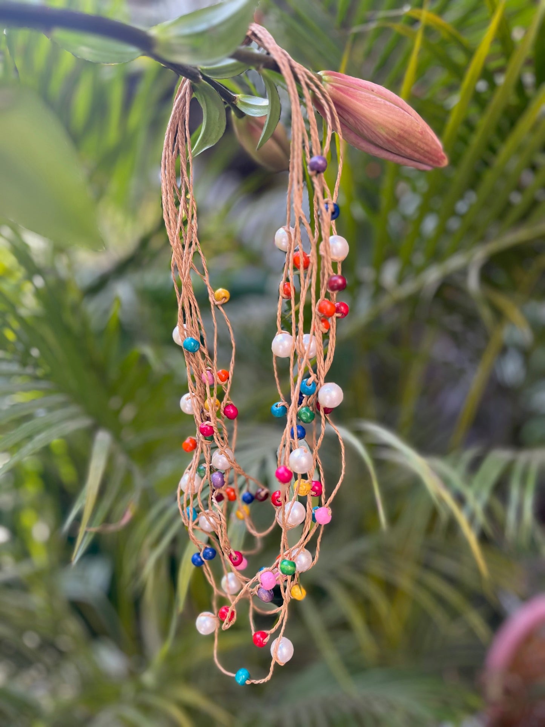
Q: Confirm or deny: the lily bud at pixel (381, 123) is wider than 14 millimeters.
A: Yes
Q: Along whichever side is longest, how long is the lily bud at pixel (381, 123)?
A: About 80 millimeters
